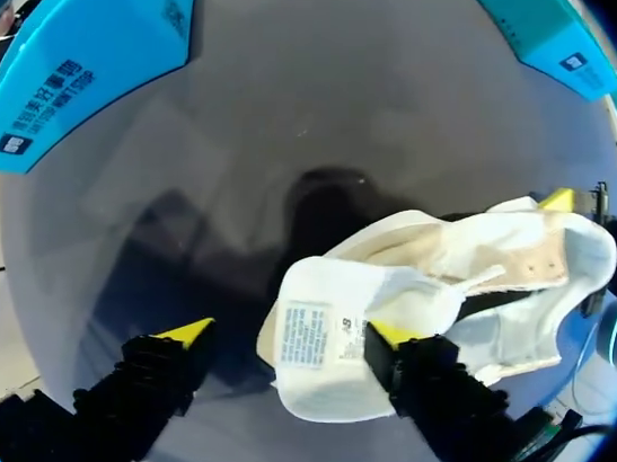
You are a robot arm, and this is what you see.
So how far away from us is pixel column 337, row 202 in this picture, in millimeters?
170 millimeters
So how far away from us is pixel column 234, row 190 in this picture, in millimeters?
169 millimeters
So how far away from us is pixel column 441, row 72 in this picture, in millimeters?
163 millimeters
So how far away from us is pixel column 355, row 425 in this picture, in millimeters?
182 millimeters
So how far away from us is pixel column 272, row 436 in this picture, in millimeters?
183 millimeters
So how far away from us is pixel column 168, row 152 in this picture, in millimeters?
167 millimeters
